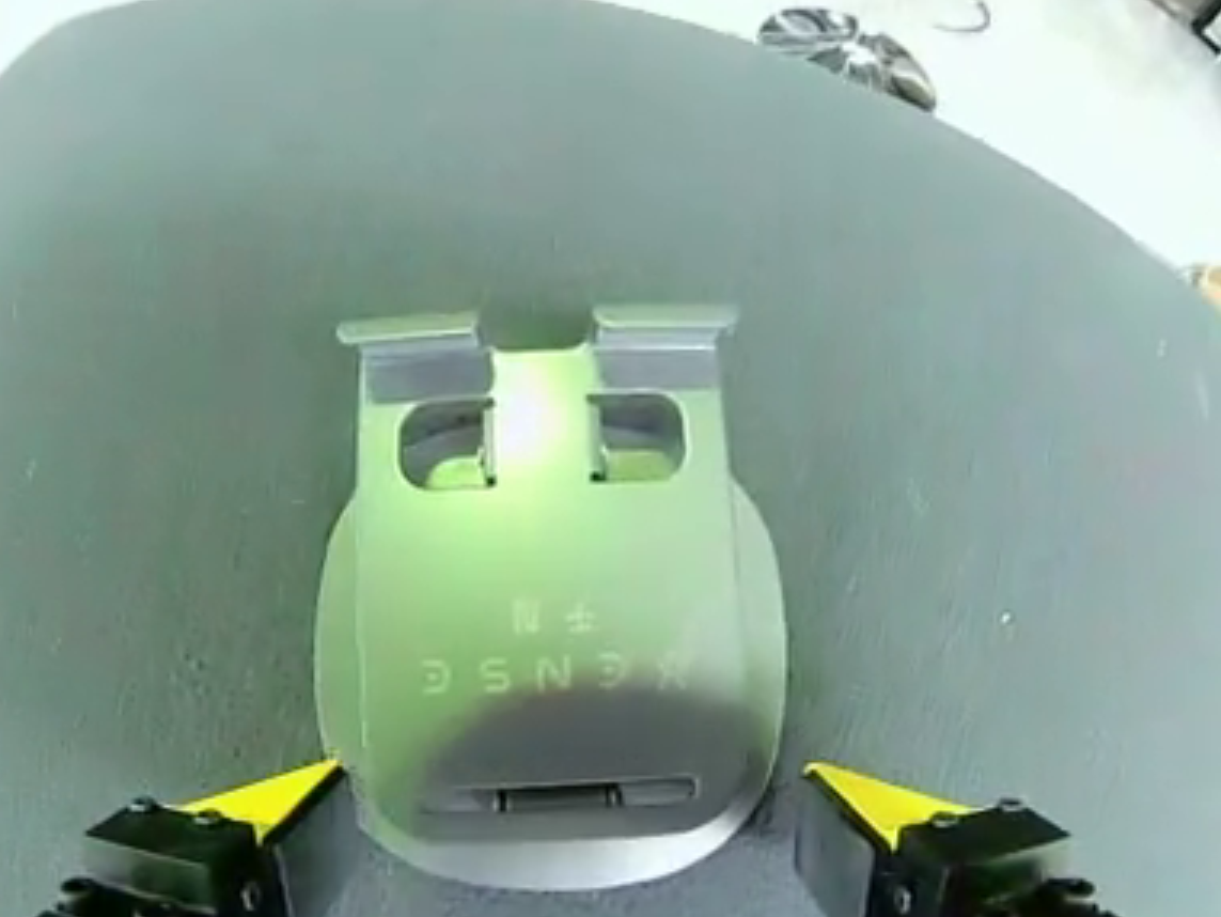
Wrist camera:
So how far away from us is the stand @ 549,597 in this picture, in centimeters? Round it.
approx. 10 centimeters

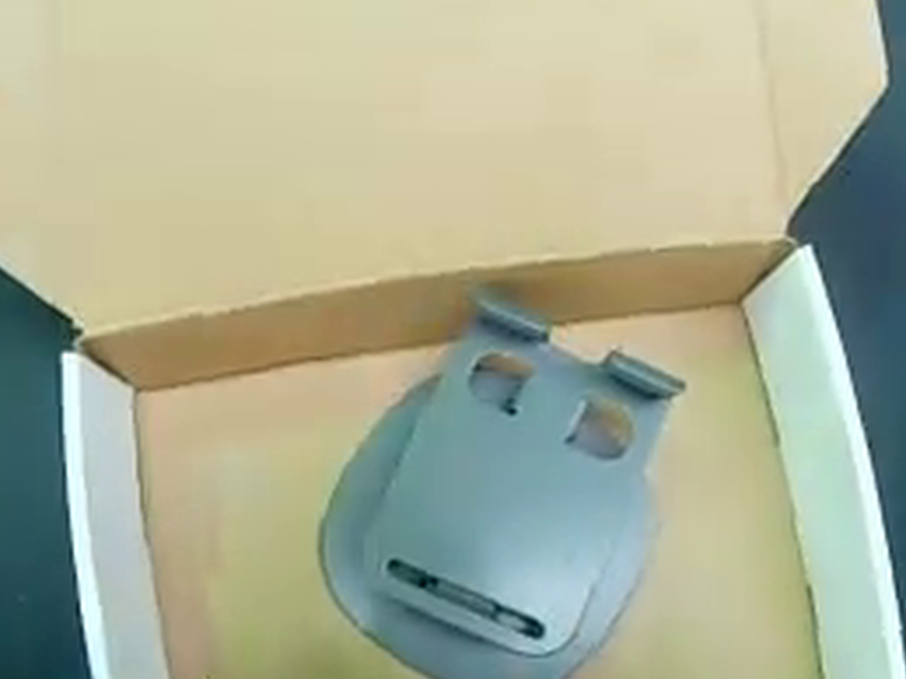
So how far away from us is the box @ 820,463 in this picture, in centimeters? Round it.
approx. 18 centimeters

